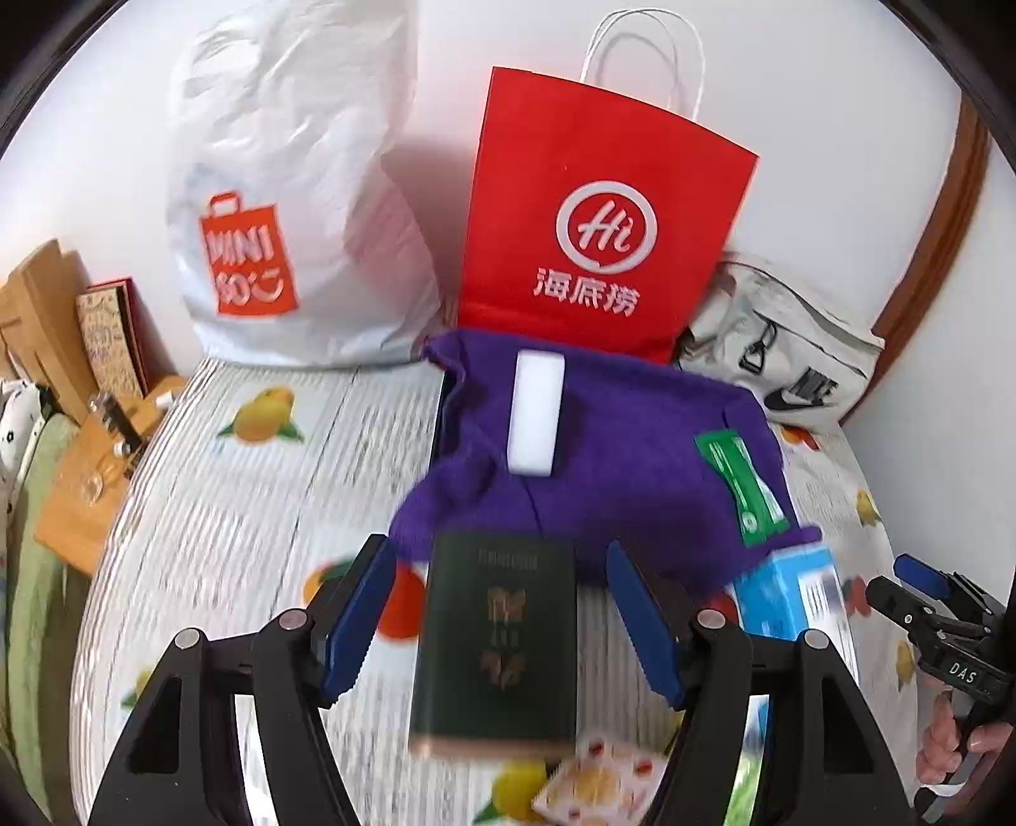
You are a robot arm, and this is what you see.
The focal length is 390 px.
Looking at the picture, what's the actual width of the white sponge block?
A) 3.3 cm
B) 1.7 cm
A
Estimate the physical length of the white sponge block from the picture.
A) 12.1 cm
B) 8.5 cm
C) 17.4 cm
B
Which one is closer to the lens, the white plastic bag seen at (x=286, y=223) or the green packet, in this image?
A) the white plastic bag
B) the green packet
A
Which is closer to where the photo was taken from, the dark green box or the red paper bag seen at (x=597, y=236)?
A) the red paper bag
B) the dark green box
B
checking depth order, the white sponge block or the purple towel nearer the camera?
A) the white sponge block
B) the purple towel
A
